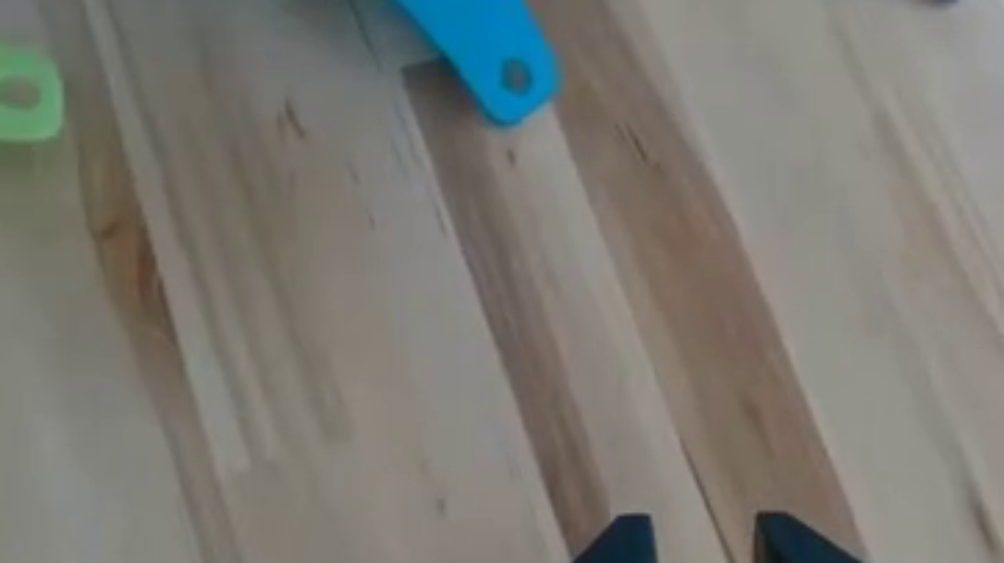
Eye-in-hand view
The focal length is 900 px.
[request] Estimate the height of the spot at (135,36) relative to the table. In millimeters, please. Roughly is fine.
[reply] Around 0 millimetres
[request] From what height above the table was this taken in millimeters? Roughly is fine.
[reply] Around 271 millimetres
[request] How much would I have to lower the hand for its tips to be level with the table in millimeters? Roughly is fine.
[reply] Around 164 millimetres
